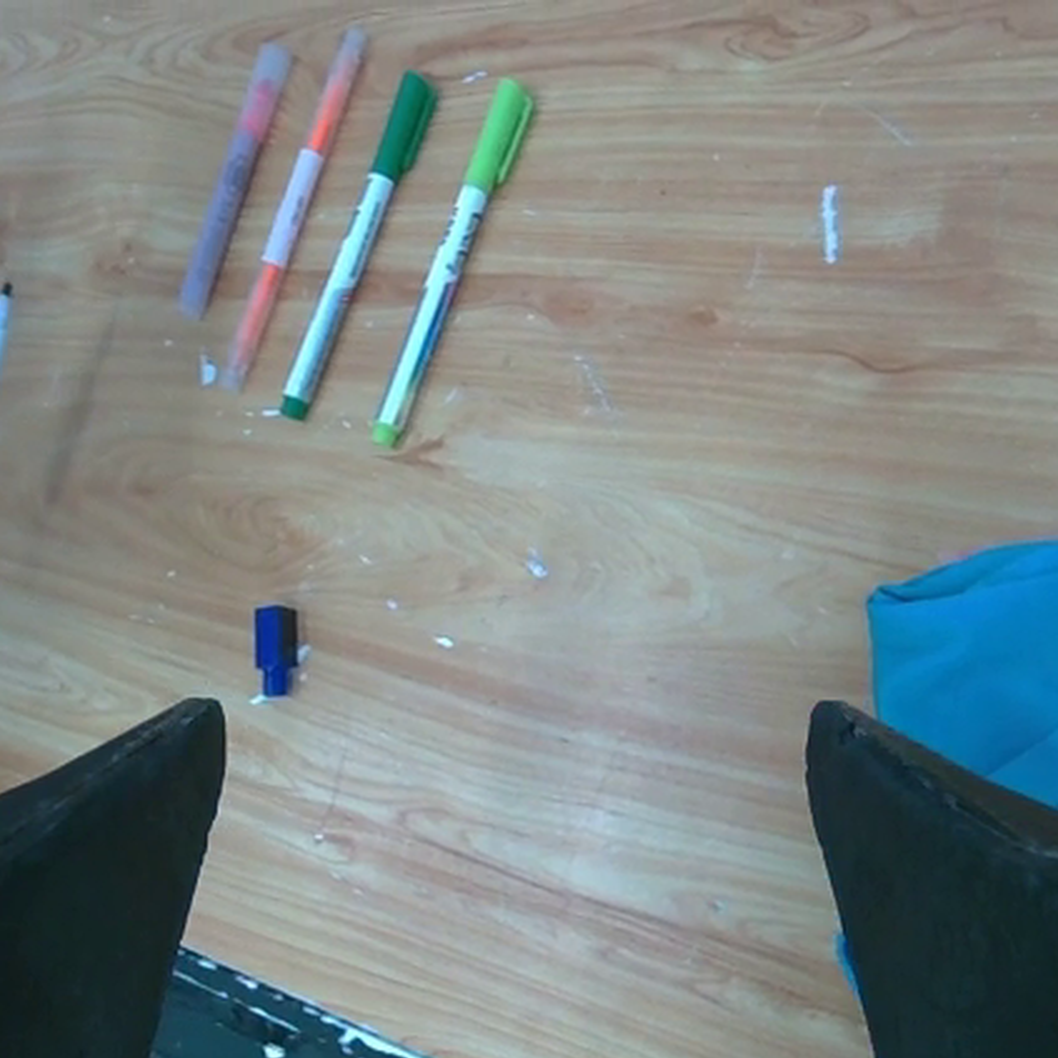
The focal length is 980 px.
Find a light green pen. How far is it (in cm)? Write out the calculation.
Pixel: (508, 118)
Endpoints: (385, 446), (519, 88)
Apparent size = √((519 - 385)² + (446 - 88)²) = 382 px
Real size ≈ 14.0 cm
Depth = focal length · real size / apparent size = 980 · 14.0 / 382 = 35.9 cm
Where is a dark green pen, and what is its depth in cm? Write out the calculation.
Pixel: (413, 101)
Endpoints: (294, 419), (424, 78)
Apparent size = √((424 - 294)² + (419 - 78)²) = 365 px
Real size ≈ 14.0 cm
Depth = focal length · real size / apparent size = 980 · 14.0 / 365 = 37.6 cm
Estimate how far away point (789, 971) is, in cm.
28.2
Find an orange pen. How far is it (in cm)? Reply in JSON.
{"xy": [336, 93], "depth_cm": 39.3}
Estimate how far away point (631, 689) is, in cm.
31.4
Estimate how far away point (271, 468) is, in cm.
38.7
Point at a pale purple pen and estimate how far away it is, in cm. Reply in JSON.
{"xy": [273, 61], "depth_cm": 40.9}
